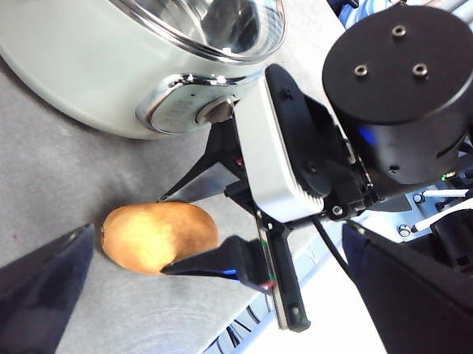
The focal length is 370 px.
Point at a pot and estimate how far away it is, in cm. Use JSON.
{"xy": [129, 46], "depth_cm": 24.3}
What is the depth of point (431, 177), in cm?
19.5
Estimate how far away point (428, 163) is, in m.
0.182
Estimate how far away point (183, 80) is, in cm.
26.8
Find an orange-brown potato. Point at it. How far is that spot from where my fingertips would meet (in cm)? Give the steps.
Where the fingertips would meet: pixel (218, 233), depth ≈ 13.3 cm
Orange-brown potato: pixel (146, 236), depth ≈ 25.5 cm
Forward = object depth − fingertip depth = 25.5 − 13.3 = 12.2 cm
Right of the fingertips ≈ -5.0 cm
Down from the fingertips ≈ 2.6 cm
Straight-line distance = √(forward² + right² + down²) = √(12.2² + (-5.0)² + 2.6²) = 13.4 cm
